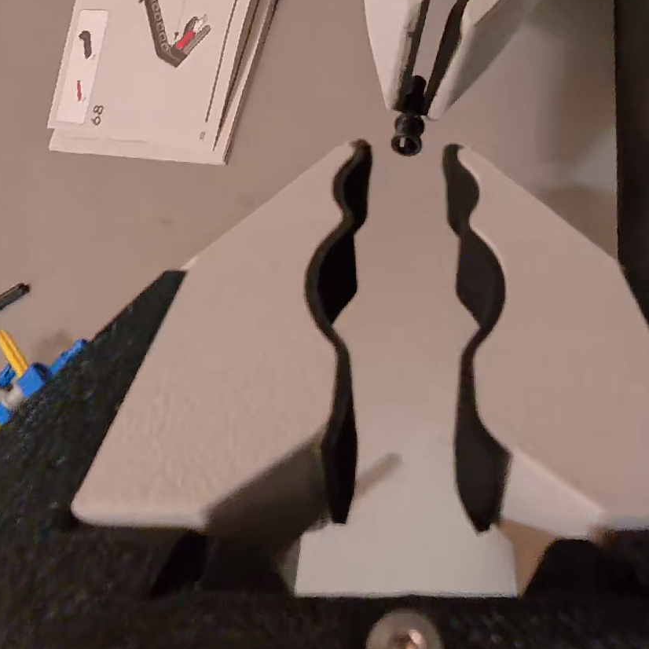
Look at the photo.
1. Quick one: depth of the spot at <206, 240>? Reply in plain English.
Along the camera's viewing axis, the spot at <206, 240> is 254mm out.
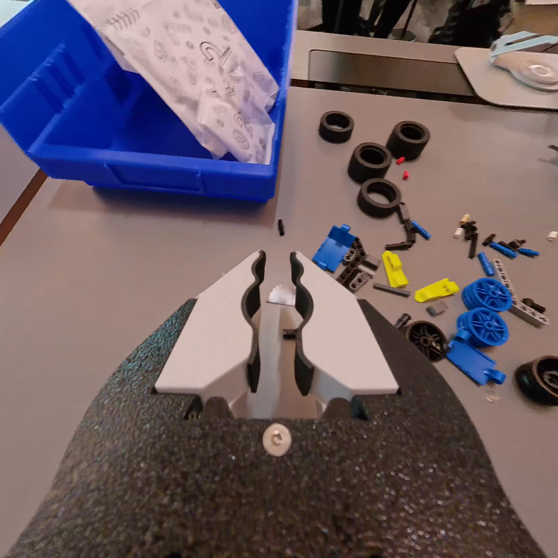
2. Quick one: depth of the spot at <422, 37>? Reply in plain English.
Along the camera's viewing axis, the spot at <422, 37> is 1952mm out.
